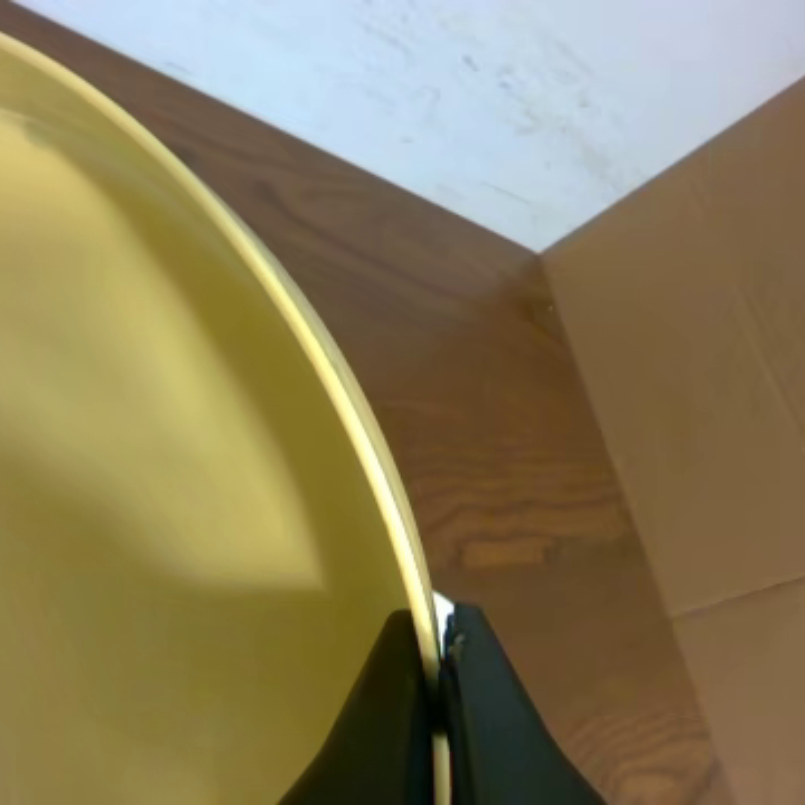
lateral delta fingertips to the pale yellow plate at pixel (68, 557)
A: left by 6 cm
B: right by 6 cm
A: left by 6 cm
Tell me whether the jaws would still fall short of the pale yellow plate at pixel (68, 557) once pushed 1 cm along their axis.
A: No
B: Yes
B: Yes
